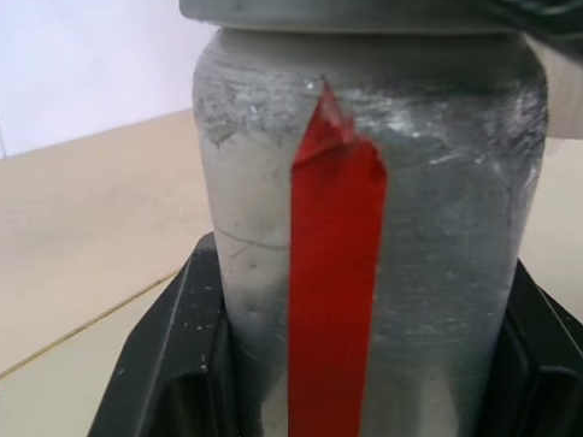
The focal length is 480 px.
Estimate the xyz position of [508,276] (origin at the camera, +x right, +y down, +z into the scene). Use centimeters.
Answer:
(2.8, 0.8, 6.1)

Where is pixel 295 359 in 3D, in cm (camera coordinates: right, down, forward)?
(0.1, 1.7, 5.8)

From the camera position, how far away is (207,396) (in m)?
0.060

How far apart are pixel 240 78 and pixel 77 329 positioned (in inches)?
9.92

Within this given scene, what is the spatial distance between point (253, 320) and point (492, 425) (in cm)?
3.7

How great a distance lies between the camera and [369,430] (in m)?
0.064

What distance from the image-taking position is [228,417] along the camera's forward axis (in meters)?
0.065

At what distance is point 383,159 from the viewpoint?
53mm

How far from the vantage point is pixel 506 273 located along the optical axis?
60 millimetres

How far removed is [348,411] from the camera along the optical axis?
2.42 inches

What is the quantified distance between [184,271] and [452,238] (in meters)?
0.041

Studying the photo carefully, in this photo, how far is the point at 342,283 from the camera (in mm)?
55

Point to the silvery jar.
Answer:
(392, 208)

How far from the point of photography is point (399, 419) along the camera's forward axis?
63 mm

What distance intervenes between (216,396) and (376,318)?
23 mm
